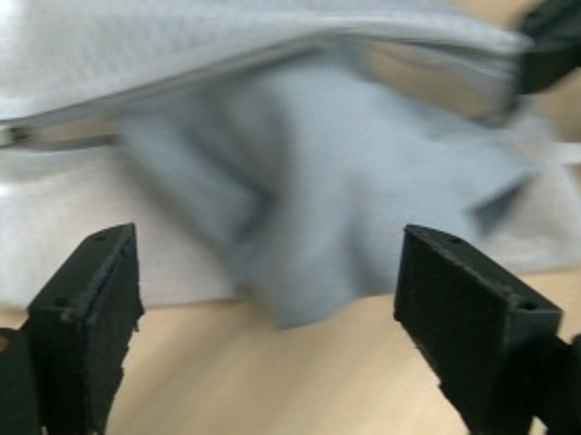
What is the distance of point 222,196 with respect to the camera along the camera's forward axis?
18.3 centimetres

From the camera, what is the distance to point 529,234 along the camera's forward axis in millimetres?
247

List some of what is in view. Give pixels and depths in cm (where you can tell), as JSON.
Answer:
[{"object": "raised mesh", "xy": [205, 28]}, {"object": "blue garment", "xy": [331, 188], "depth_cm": 15.3}]

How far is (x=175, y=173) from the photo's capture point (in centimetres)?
18.1

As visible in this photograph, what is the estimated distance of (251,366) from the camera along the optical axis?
17.6cm

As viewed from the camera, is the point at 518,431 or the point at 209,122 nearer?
the point at 518,431

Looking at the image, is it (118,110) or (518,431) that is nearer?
(518,431)

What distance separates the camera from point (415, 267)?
97mm

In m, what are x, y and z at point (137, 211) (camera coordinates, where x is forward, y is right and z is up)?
(0.196, -0.068, 0.003)

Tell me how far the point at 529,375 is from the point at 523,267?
6.95 inches

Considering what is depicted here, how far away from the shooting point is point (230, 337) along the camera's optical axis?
0.590 ft

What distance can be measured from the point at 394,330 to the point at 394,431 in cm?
4.0

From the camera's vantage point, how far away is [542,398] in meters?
0.075

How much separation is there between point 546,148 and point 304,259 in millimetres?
199

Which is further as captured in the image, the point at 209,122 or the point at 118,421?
the point at 209,122

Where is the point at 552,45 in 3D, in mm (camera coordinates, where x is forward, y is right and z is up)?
(166, 86, 57)

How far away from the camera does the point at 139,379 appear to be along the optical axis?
0.534ft

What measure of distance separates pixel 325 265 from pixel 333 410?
6.2 centimetres
